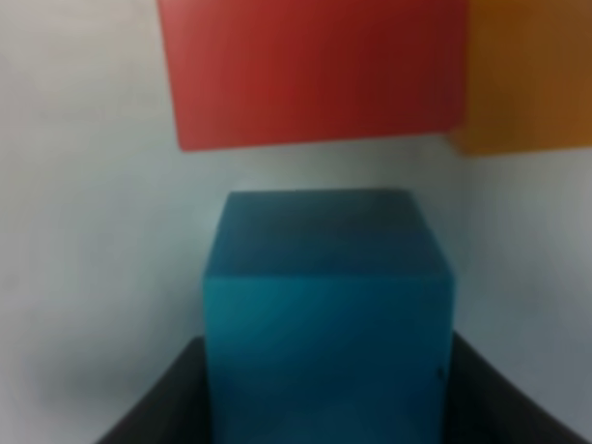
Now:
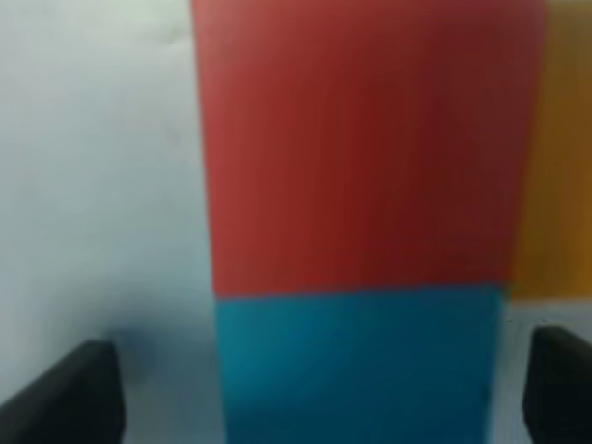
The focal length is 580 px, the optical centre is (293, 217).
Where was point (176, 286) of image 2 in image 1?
[151, 163]
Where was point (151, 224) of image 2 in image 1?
[121, 96]
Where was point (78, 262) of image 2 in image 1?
[50, 137]
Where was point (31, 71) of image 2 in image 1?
out of view
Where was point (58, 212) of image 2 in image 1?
[26, 83]
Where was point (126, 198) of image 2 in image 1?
[93, 68]
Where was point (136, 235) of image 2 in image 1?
[107, 108]
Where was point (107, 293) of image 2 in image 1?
[82, 170]
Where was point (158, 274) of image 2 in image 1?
[132, 149]
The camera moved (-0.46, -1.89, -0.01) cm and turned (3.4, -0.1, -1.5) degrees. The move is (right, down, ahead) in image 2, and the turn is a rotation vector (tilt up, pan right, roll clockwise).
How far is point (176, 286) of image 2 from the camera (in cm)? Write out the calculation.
Same point in image 1: (151, 163)
Lens distortion: small
Corrected for the turn = (151, 163) rotated by (-3.4, 0.1, 1.5) degrees = (154, 194)
Parallax in y = 194 - 286 = -92 px
Pixels from centre = 194 - 217 = -23 px
Depth = (focal length * move down - pixels from centre * move ahead) / parallax = (580 * (-1.89) - (-23) * (-0.01)) / (-92) = (-1096.2 - 0.23) / (-92) = -1096.43 / (-92) = 11.9 cm
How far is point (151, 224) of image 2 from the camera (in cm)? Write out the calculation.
Same point in image 1: (121, 96)
Lens distortion: small
Corrected for the turn = (121, 96) rotated by (-3.4, 0.1, 1.5) degrees = (127, 127)
Parallax in y = 127 - 224 = -97 px
Pixels from centre = 127 - 217 = -90 px
Depth = (focal length * move down - pixels from centre * move ahead) / parallax = (580 * (-1.89) - (-90) * (-0.01)) / (-97) = (-1096.2 - 0.9) / (-97) = -1097.1 / (-97) = 11.3 cm
